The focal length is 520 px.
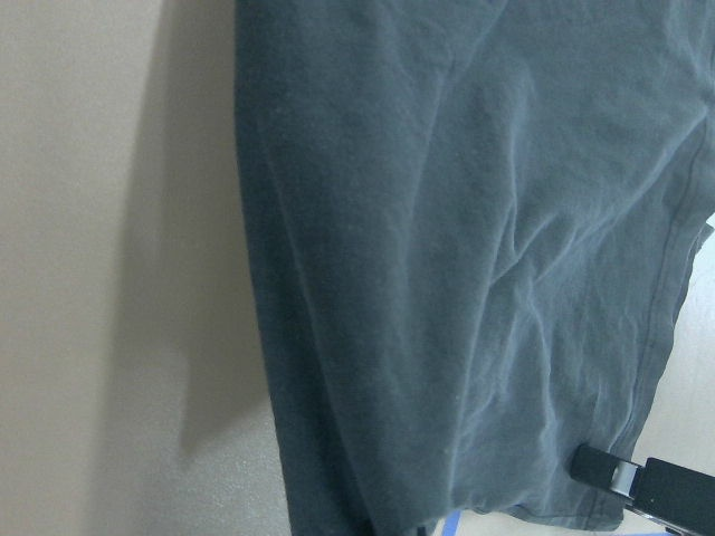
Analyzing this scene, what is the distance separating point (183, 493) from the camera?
0.611 feet

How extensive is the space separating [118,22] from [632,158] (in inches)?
10.64

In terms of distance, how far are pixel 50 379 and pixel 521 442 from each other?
0.750 ft

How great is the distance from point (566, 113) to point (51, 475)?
0.274 metres

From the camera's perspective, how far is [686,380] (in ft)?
1.282

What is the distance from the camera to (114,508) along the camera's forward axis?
6.85 inches

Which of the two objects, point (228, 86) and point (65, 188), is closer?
point (65, 188)

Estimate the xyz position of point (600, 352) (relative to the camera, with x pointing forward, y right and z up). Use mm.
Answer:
(318, 148, -50)

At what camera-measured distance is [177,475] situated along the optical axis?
18.4 centimetres

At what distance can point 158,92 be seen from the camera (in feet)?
0.546

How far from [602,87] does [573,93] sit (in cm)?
2.5

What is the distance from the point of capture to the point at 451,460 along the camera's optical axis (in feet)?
0.528

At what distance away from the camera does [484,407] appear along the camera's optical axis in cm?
26.0

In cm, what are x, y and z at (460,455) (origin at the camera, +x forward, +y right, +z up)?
(26.0, 5.1, -9.2)

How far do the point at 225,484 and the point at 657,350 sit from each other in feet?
0.976

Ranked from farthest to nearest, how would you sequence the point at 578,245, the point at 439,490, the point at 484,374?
the point at 578,245
the point at 484,374
the point at 439,490

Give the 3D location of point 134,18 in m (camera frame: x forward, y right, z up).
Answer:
(0.161, -0.070, 0.079)

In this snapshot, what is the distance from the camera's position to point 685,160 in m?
0.342

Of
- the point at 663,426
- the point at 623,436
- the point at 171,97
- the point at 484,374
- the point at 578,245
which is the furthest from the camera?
the point at 663,426

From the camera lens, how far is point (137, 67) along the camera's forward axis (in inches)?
6.42

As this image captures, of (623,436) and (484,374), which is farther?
(623,436)

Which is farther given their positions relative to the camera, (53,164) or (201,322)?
(201,322)

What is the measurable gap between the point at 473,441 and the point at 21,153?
22.7 cm
